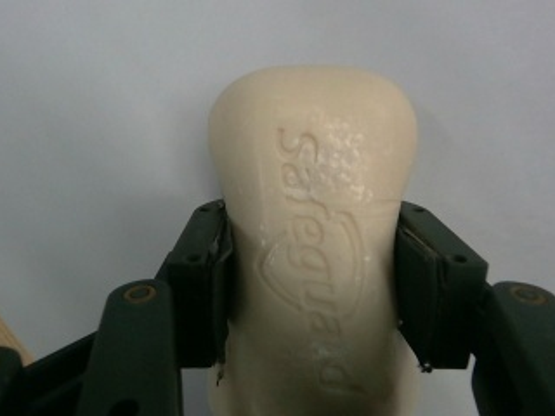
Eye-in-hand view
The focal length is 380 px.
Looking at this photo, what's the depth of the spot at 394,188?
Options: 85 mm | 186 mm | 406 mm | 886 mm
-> 85 mm
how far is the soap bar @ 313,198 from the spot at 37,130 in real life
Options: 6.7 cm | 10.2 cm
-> 10.2 cm
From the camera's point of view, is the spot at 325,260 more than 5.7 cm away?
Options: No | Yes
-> Yes
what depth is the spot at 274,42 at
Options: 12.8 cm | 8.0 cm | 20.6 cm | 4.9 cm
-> 12.8 cm
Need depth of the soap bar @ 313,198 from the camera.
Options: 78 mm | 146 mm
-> 78 mm
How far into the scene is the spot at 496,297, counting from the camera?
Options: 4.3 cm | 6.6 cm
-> 6.6 cm
